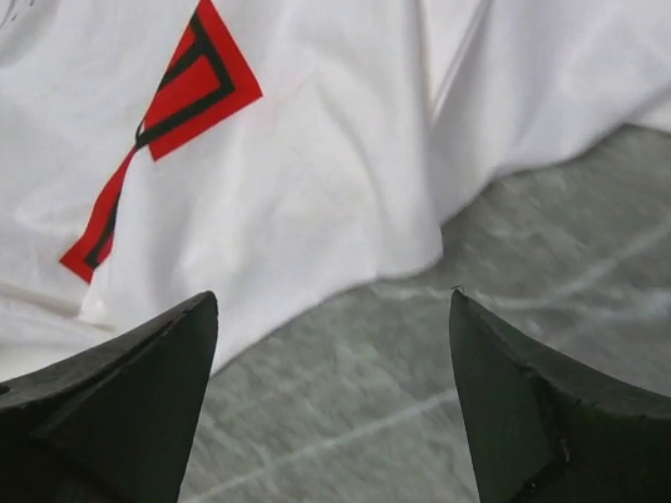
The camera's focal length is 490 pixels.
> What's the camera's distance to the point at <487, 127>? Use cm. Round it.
Looks like 23 centimetres.
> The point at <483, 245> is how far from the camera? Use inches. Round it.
The camera is 10 inches from the point at <483, 245>.
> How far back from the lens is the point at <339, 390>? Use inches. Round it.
The depth is 11 inches.
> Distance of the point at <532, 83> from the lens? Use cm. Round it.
I'd estimate 22 centimetres.
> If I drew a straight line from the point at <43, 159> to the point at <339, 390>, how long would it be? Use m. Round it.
My estimate is 0.24 metres.
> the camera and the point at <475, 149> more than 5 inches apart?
Yes.
